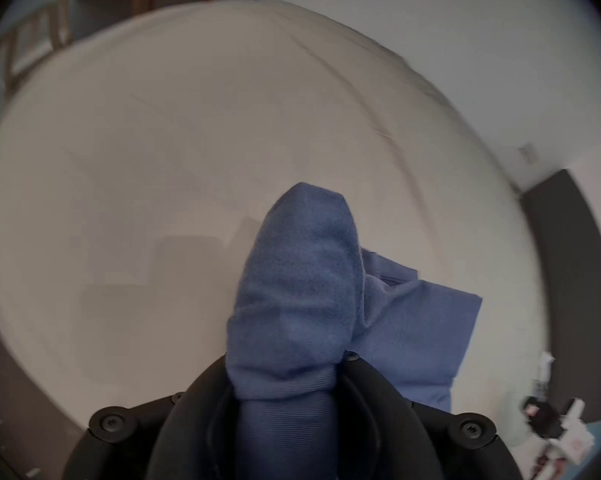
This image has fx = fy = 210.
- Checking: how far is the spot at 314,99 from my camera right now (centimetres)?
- 25.9 centimetres
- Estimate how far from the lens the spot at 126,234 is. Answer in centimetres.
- 12.2 centimetres
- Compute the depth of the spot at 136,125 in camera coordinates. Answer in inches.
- 6.0 inches
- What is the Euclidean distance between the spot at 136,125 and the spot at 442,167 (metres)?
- 0.472 metres
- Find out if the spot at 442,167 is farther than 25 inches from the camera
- No
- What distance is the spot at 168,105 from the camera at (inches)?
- 6.8 inches
